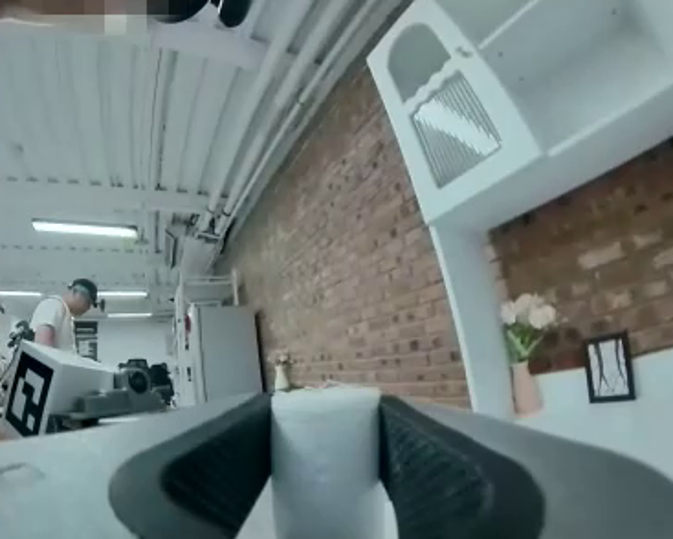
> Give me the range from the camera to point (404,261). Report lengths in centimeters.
It's 118.3 centimeters away.
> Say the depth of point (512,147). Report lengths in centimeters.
Approximately 48.5 centimeters.
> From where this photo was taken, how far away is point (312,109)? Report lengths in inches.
72.5 inches.
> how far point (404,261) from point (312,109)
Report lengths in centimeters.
Around 139.5 centimeters, point to point.
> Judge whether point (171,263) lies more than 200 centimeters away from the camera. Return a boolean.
True
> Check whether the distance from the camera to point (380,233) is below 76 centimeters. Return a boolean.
False
